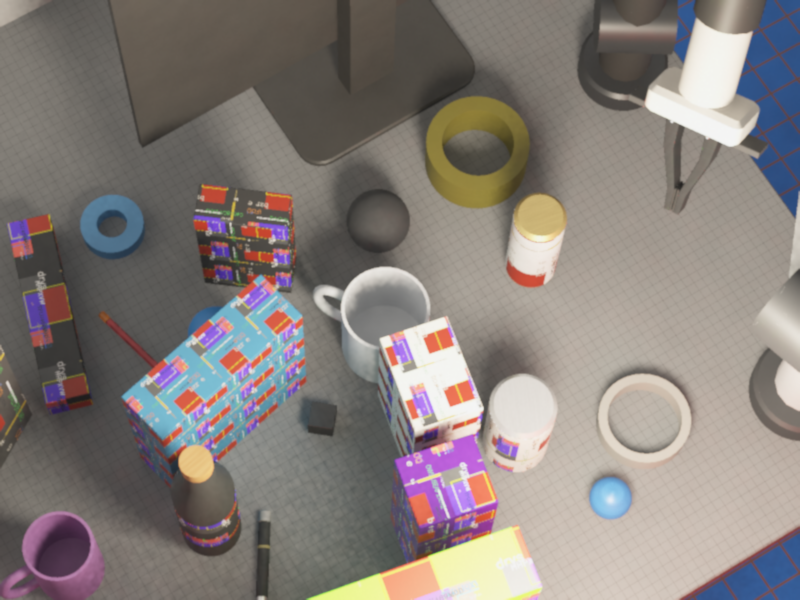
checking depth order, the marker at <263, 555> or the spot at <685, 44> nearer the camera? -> marker at <263, 555>
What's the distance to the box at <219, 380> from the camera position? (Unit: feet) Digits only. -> 6.4
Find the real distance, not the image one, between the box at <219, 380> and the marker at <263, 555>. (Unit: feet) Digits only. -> 0.7
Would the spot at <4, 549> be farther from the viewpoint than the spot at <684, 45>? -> no
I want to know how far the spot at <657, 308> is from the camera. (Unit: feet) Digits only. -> 7.2
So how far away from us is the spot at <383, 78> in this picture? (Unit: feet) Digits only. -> 7.5
